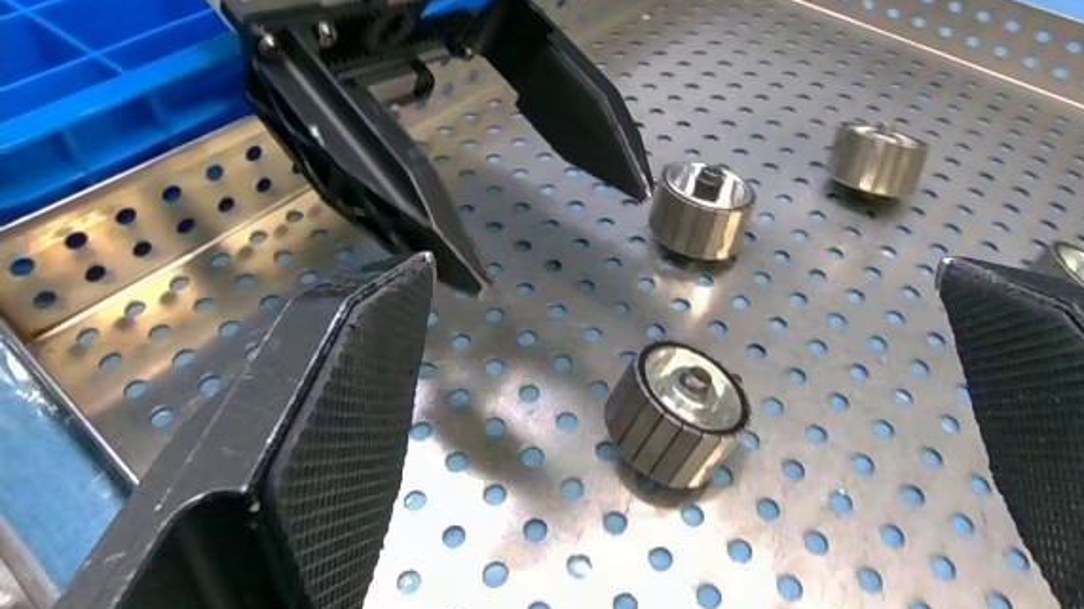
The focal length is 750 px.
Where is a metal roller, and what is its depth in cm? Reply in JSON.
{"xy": [676, 414], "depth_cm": 18.9}
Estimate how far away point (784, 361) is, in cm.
23.9
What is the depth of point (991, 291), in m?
0.089
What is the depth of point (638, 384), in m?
0.194
